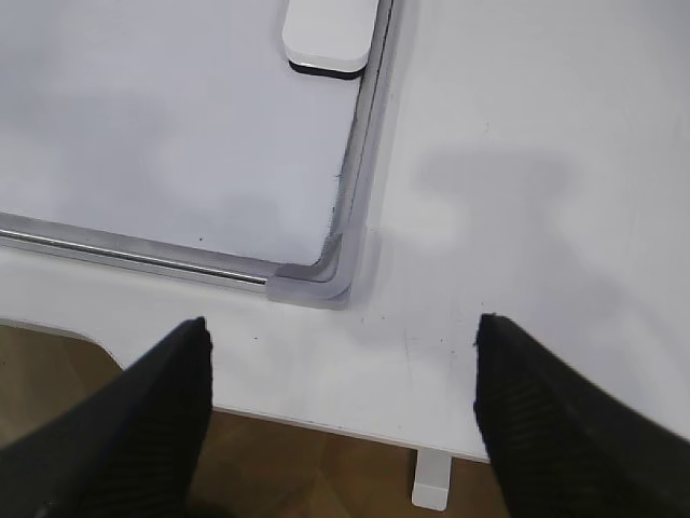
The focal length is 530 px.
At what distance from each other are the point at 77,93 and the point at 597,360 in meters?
0.371

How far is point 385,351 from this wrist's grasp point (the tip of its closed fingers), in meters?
0.184

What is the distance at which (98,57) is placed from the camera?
379mm

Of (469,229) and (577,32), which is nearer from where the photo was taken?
(469,229)

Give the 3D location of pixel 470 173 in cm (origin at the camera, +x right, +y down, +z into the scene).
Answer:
(8.3, -4.5, 35.7)

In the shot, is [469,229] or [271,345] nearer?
[271,345]

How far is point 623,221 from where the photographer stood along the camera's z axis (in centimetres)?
34.4

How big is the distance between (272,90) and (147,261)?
0.149 m

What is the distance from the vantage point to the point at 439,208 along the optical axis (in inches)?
13.53

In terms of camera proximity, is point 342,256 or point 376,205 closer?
point 342,256

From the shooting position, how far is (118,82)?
36.9cm

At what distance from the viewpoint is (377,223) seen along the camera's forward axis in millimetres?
337

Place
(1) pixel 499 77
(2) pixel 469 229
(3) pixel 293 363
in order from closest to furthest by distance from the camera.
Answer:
(3) pixel 293 363
(2) pixel 469 229
(1) pixel 499 77

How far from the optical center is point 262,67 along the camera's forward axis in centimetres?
38.2

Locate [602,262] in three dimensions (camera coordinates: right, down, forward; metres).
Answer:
(0.158, 0.014, 0.330)

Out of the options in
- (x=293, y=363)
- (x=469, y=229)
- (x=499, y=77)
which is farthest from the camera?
(x=499, y=77)

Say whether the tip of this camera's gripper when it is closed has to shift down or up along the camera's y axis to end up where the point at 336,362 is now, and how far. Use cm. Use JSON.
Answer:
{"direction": "down", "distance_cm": 4.3}

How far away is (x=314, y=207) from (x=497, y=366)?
0.759 ft

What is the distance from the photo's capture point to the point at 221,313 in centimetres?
30.7

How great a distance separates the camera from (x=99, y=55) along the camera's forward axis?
1.247 feet

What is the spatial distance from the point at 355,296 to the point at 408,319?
0.111ft

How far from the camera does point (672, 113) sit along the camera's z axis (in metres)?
0.387

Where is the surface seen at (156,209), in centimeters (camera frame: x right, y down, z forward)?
(-11.6, -1.8, 32.4)

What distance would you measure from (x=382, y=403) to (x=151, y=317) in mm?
139

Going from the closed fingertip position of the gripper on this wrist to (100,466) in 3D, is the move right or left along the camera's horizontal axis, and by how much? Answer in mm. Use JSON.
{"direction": "left", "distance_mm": 31}

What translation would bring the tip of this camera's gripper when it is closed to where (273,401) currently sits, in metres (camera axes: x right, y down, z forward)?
(-0.039, 0.062, 0.165)

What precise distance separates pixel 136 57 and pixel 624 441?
394 mm
